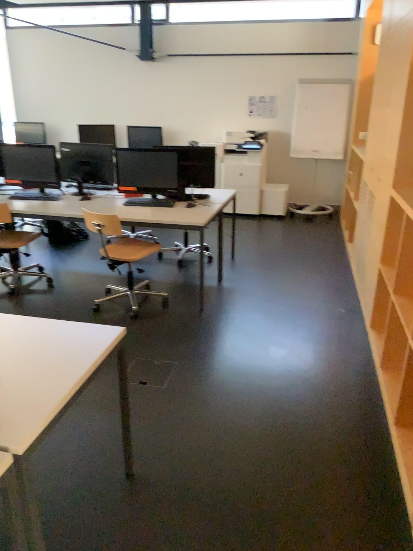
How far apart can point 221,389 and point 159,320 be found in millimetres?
982

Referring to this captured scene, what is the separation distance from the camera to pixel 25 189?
4184 mm

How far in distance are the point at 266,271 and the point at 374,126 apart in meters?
1.60

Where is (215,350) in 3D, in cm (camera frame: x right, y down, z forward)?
(6, 55, 309)

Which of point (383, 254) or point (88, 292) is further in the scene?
point (88, 292)

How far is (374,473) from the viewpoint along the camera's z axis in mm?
2078

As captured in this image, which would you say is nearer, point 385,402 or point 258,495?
point 258,495

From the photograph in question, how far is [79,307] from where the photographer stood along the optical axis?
3682 mm

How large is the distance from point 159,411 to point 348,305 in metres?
1.98

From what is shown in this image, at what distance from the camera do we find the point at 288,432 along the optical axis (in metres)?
2.33

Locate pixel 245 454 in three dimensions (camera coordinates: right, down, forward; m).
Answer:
(0.19, 0.88, 2.18)

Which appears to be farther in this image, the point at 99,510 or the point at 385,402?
the point at 385,402

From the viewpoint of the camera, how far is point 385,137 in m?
3.40

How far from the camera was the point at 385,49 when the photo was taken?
3537mm

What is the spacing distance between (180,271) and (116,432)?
2.33 metres

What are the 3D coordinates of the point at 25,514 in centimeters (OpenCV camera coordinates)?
(-50, 68, 127)

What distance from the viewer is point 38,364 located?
5.17 feet

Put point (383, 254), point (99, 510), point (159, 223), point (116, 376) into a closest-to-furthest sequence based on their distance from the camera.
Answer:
1. point (99, 510)
2. point (116, 376)
3. point (383, 254)
4. point (159, 223)

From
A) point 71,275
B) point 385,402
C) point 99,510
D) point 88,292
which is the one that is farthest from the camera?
point 71,275

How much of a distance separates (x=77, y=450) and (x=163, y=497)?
1.67 ft

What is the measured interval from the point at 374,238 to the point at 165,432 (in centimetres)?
212

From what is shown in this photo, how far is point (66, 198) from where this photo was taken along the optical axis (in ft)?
13.1

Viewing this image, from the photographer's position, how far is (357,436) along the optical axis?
7.54 ft
